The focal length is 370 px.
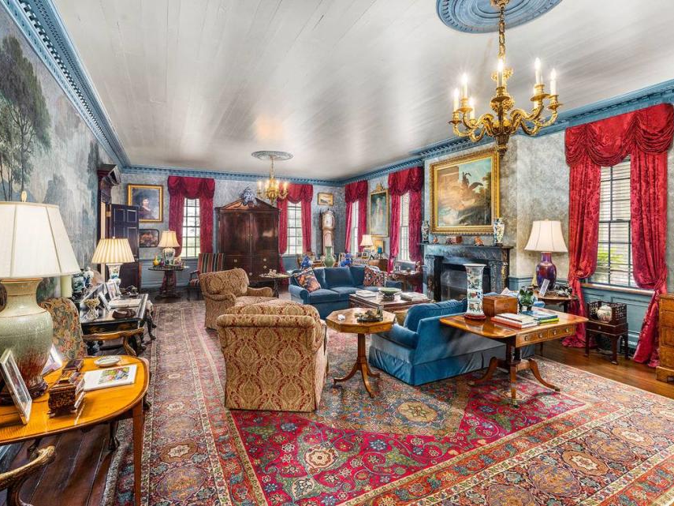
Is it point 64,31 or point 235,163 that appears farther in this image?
point 235,163

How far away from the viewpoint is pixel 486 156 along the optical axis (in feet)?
20.6

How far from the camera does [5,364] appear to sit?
1468mm

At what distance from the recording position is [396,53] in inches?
138

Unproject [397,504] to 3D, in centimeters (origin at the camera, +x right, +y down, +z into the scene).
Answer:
(34, 140, 206)

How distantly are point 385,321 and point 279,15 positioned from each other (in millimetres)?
2754

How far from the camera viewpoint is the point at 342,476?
7.55ft

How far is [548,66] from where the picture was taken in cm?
376

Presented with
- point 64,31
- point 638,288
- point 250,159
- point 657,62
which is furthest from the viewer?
point 250,159

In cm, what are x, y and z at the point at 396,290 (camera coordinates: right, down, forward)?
(93, 58, 581)

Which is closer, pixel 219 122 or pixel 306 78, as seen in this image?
pixel 306 78

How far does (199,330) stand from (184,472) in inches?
142

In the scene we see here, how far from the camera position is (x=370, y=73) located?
3944 mm

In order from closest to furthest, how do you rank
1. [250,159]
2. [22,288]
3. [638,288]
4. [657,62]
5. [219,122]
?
[22,288]
[657,62]
[638,288]
[219,122]
[250,159]

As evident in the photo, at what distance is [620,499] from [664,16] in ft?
11.4

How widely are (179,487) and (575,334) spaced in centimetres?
516

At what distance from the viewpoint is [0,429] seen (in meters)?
1.49

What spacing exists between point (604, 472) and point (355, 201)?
9210mm

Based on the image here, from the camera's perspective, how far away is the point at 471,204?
262 inches

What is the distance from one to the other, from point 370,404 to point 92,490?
6.71 ft

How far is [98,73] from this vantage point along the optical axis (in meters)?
3.93

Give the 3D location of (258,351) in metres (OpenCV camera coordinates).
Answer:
(-0.65, 0.81, 3.04)

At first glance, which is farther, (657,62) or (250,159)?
(250,159)
